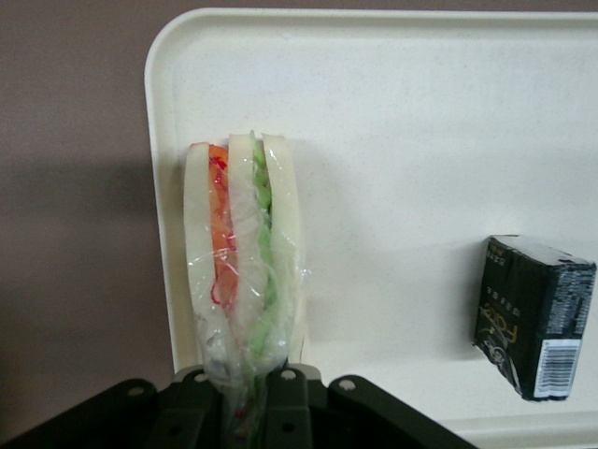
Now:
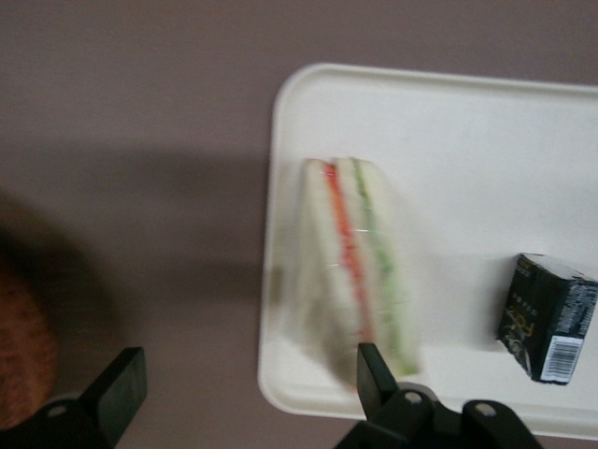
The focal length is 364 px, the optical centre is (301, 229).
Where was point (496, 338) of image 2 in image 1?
[473, 343]
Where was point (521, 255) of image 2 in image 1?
[492, 239]
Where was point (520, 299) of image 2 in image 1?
[497, 295]
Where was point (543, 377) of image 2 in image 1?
[537, 394]
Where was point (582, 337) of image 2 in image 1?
[579, 336]
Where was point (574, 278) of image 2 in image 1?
[561, 262]
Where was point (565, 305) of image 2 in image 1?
[555, 299]
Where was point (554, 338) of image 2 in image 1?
[545, 342]
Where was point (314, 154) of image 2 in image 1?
[208, 137]
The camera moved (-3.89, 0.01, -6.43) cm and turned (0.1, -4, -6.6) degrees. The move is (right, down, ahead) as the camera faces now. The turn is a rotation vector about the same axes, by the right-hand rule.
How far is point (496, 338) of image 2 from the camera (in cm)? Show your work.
Match in image 1: (473, 343)
Lens distortion: small
Without the rotation = (473, 343) rotated by (-0.1, 4, 6.6) degrees = (490, 369)
Shift in y = 369 - 338 = 31 px
Pixels from centre = 369 - 229 = 140 px
Depth = (focal length * move down - pixels from centre * move ahead) / shift = (364 * 0.01 - 140 * (-6.43)) / 31 = (3.64 - (-900.2)) / 31 = 903.84 / 31 = 29.2 cm
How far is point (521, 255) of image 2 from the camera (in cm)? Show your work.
Match in image 1: (492, 239)
Lens distortion: small
Without the rotation = (492, 239) rotated by (-0.1, 4, 6.6) degrees = (523, 264)
Shift in y = 264 - 255 = 9 px, too small to triangulate
Depth: about 27.1 cm
